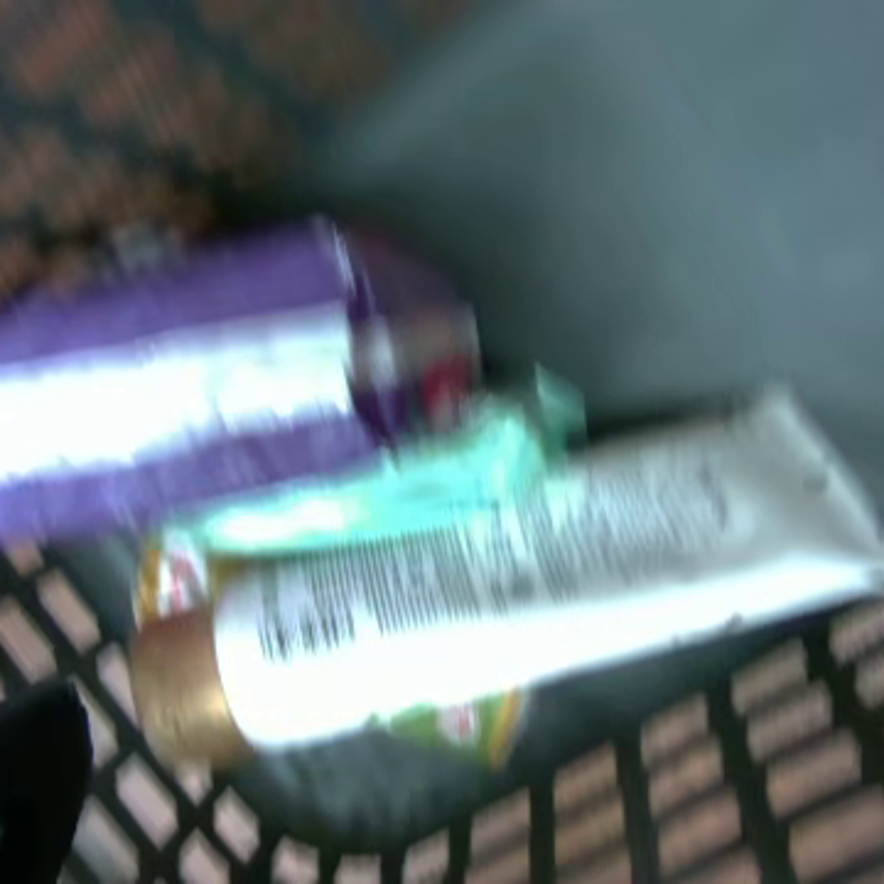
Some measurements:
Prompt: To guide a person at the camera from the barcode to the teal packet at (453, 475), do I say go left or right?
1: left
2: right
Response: 2

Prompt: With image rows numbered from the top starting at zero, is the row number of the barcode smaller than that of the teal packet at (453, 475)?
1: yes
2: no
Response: 2

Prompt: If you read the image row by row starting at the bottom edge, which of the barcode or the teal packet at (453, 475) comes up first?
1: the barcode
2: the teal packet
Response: 1

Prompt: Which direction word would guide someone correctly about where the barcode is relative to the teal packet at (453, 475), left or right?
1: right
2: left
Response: 2

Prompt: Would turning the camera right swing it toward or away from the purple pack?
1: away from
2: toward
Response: 1

